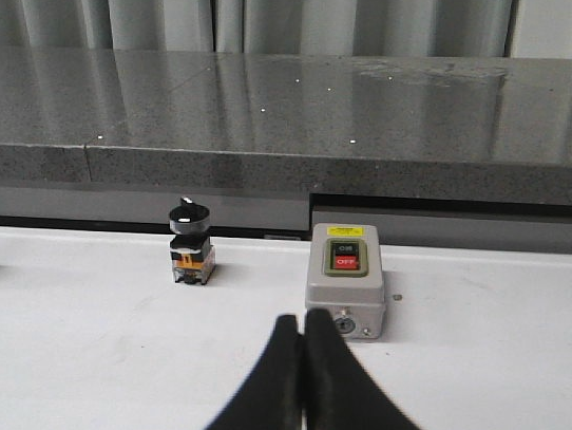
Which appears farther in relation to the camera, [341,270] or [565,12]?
[565,12]

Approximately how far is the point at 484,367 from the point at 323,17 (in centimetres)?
88.3

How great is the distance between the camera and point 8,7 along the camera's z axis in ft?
3.77

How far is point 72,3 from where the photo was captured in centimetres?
111.5

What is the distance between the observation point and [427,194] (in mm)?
489

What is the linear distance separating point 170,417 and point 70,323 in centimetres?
13.8

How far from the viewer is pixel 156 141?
0.53m

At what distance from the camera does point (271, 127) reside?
583 millimetres

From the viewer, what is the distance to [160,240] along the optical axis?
54.5cm

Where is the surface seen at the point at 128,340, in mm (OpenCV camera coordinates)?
(-119, 95, 400)

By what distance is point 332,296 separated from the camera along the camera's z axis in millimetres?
379

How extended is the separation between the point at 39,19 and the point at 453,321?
43.10 inches

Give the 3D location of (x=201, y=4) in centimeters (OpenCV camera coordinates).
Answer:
(-17.0, -42.1, 104.7)

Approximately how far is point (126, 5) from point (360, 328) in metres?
0.95

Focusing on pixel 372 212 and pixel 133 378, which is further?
pixel 372 212

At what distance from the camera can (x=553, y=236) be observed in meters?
0.51

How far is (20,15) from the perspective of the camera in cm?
114.3

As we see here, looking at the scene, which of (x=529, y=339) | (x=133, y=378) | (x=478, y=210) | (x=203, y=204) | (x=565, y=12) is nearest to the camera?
(x=133, y=378)

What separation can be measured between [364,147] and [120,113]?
1.005 ft

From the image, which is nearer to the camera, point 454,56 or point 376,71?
point 376,71

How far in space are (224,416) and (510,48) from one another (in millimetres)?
1119

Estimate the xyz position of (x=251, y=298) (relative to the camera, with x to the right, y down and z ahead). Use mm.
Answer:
(-30, 72, 450)

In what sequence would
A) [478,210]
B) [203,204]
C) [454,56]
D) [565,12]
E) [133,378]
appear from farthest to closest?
[454,56]
[565,12]
[203,204]
[478,210]
[133,378]
